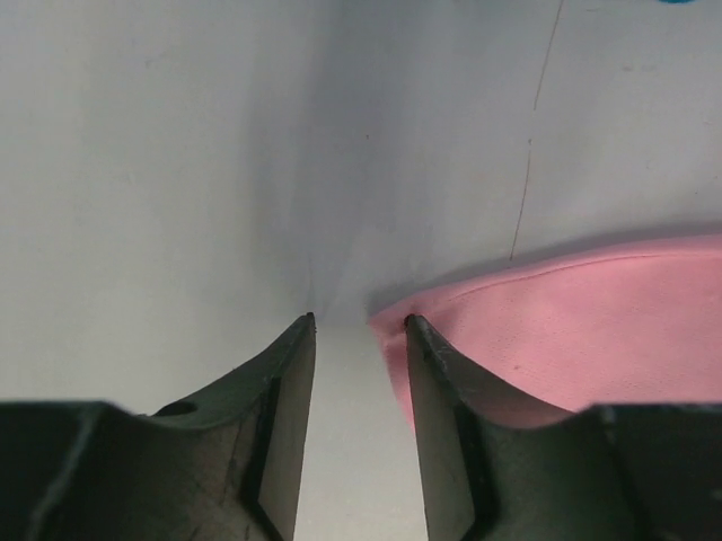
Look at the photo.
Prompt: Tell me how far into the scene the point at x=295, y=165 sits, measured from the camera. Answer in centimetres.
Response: Around 13.8 cm.

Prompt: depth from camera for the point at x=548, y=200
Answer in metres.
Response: I'd estimate 0.138 m.

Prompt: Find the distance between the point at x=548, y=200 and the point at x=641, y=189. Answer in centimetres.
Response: They're about 2.8 cm apart.

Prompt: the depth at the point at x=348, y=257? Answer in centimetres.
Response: I'd say 14.7 cm.

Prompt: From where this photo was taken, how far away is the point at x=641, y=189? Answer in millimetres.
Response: 135 mm, roughly.

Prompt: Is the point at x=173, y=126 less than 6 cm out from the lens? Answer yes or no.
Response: No

